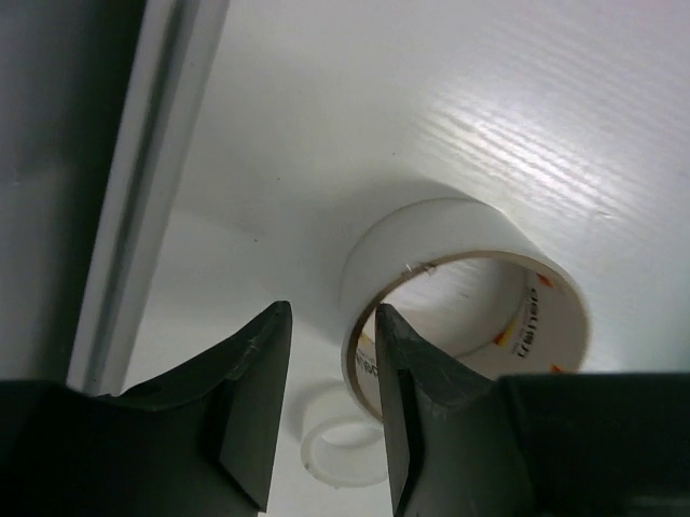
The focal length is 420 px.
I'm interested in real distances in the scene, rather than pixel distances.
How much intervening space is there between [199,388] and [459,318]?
0.126m

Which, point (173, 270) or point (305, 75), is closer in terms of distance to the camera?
point (305, 75)

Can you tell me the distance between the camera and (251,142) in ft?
0.468

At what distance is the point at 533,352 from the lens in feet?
0.504

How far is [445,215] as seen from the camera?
0.450 feet

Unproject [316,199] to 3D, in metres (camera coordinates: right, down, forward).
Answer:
(-0.011, -0.023, 0.153)

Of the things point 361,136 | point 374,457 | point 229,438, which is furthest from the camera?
point 374,457

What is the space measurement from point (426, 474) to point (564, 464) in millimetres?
39

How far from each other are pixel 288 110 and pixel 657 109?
0.408ft

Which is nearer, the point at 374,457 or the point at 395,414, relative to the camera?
the point at 395,414

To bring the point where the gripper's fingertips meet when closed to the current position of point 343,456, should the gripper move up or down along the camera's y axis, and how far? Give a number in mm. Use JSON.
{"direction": "down", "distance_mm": 82}

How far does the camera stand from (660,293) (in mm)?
175

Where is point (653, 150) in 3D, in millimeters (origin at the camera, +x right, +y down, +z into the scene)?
(108, -40, 147)

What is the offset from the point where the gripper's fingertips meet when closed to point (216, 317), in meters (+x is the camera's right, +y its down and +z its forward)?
(-0.049, 0.006, 0.026)

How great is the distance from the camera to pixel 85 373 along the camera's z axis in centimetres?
19.8

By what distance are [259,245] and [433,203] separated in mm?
67

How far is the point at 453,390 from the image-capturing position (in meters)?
0.072

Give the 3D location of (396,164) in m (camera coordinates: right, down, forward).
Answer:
(0.017, -0.035, 0.147)

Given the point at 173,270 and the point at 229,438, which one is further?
the point at 173,270

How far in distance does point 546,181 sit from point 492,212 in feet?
0.079

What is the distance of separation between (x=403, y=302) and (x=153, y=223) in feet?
0.333

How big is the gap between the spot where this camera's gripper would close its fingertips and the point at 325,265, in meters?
0.022

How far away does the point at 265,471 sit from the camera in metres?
0.109

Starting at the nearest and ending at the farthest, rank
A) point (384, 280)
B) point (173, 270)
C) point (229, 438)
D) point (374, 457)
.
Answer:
point (229, 438) → point (384, 280) → point (173, 270) → point (374, 457)

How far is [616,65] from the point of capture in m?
0.134

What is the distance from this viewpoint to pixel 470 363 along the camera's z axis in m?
0.177

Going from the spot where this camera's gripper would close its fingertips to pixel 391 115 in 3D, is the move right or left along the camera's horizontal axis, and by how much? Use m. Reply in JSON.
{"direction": "right", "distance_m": 0.020}
